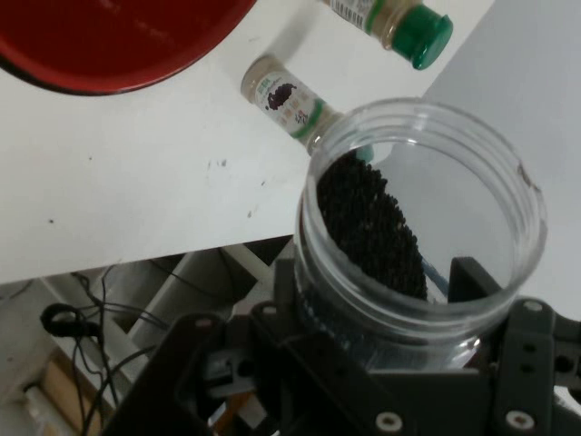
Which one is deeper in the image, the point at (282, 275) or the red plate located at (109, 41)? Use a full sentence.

Between the red plate located at (109, 41) and the point at (282, 275), the more distant from the lens is the red plate located at (109, 41).

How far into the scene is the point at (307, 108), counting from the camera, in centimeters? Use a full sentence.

Looking through the camera, the point at (307, 108) is about 38.7 centimeters away.

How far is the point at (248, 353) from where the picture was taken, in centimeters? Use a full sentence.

In camera coordinates, the point at (248, 353) has a depth of 13.8 centimeters.

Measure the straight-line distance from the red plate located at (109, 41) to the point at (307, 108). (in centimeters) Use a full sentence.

Measured in 3D, the distance from the red plate located at (109, 41) to the point at (307, 108) is 18.4 centimeters.

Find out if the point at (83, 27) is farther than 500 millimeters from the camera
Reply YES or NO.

NO

